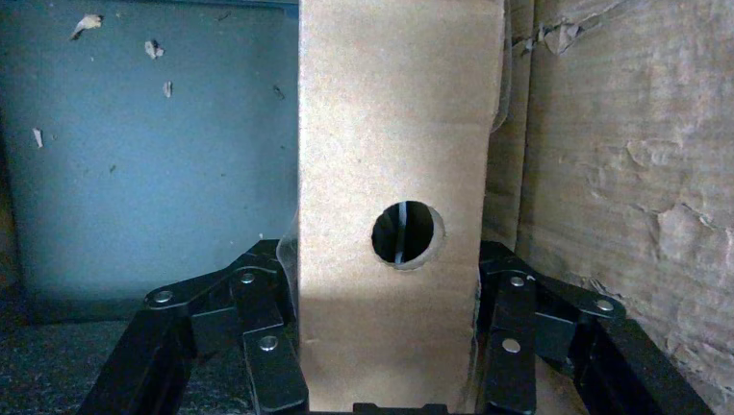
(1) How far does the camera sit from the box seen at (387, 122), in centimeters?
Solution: approx. 10.8 centimeters
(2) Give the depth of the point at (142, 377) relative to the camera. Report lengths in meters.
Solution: approx. 0.078 meters
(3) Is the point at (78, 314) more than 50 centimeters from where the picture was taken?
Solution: no
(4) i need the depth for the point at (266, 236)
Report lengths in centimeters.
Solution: approx. 24.2 centimeters
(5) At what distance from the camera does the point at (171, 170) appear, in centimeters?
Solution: approx. 22.5 centimeters
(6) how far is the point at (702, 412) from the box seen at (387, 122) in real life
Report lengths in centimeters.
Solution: approx. 8.6 centimeters
